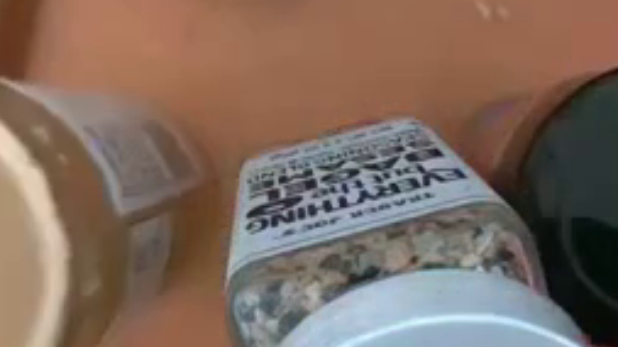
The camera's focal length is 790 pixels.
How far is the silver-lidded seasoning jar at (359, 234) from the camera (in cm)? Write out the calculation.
Real size ~ 3.6 cm
Edge pixels: (227, 278), (492, 191)
Apparent size = sqrt((492 - 227)**2 + (278 - 191)**2) = 279 px
Distance = focal length * real size / apparent size = 790 * 3.6 / 279 = 10.2 cm
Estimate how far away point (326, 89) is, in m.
0.214
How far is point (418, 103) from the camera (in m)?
0.213
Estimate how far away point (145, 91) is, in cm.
21.6
